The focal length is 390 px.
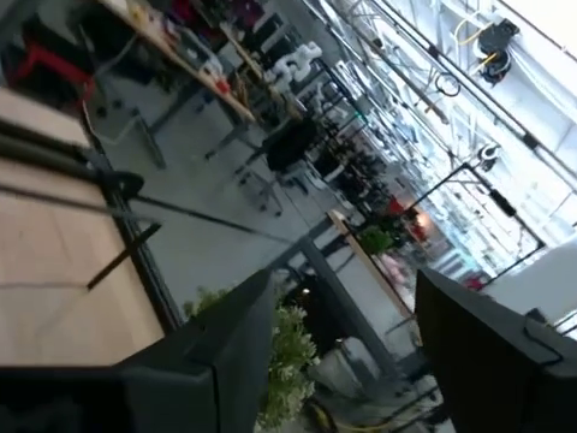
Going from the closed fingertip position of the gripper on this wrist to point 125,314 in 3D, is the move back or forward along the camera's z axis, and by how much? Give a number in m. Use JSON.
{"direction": "forward", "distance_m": 0.468}

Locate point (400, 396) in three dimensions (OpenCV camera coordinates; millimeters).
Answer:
(792, 1264, 2679)

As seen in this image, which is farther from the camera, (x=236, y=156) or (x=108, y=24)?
(x=236, y=156)

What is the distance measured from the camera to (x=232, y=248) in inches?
122.92

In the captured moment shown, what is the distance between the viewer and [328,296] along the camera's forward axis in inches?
103.37

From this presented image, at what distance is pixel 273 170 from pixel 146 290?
3646 millimetres

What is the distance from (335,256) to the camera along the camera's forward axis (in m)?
3.240

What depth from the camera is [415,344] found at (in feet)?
8.667

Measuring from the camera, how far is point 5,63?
2257 mm

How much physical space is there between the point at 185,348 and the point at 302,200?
15.379 ft

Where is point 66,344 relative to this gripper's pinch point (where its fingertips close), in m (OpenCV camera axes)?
(-0.251, 0.117, 0.311)

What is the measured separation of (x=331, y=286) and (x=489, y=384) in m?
2.644

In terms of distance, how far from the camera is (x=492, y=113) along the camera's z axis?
340.2cm

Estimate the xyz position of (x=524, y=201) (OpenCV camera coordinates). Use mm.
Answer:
(2175, -138, 3460)

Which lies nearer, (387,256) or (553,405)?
(553,405)

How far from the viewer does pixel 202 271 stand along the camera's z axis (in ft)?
8.318

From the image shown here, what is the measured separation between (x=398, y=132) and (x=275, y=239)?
1.853 metres

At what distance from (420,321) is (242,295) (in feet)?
0.154

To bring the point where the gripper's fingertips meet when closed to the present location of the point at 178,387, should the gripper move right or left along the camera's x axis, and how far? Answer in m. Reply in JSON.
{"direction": "left", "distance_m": 0.029}

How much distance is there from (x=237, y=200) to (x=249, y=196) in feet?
1.235

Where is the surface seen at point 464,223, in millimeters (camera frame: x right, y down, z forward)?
(1617, 61, 3485)

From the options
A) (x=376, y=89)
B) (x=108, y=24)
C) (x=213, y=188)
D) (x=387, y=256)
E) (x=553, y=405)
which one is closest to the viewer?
(x=553, y=405)

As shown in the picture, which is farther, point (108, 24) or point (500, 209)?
point (500, 209)

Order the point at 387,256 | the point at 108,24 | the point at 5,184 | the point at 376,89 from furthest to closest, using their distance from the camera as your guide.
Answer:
the point at 376,89 → the point at 387,256 → the point at 108,24 → the point at 5,184

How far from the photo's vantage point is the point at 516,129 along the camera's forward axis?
320.1 centimetres

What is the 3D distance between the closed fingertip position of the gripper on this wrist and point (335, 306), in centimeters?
257.4

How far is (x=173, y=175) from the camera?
313.7 cm
